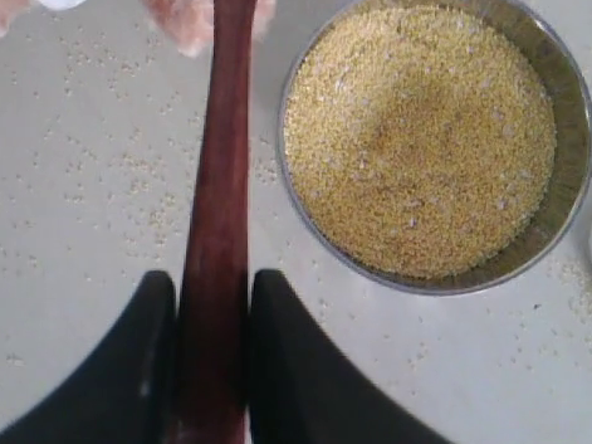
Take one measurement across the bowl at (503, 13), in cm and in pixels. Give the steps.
True span ≈ 13.9 cm
Edge pixels: (325, 24), (550, 250)
Span in the image = √((550 − 325)² + (250 − 24)²) = 319 px
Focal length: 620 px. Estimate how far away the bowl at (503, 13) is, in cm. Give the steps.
Distance from the camera = focal length × true span ÷ span in the image = 620 × 13.9 ÷ 319 = 27.0 cm
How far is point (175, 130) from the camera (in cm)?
33.8
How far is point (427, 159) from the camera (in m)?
0.303
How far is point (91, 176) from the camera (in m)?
0.335
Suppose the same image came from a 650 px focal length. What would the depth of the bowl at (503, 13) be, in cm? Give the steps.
Distance from the camera = focal length × true span ÷ span in the image = 650 × 13.9 ÷ 319 = 28.3 cm
